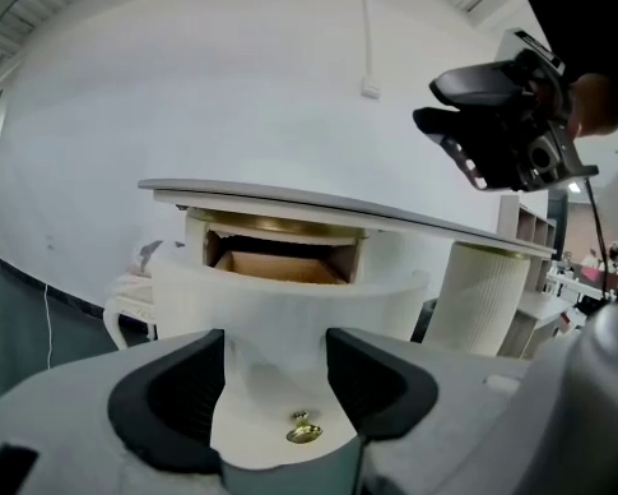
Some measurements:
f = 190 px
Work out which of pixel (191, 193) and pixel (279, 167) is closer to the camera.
Pixel (191, 193)
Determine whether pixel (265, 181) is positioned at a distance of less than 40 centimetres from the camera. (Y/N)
N
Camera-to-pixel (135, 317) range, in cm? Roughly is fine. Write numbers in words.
Fifty centimetres
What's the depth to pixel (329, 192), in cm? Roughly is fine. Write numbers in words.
Seventy-eight centimetres
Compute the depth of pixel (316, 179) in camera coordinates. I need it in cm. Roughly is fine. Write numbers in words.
Seventy-six centimetres
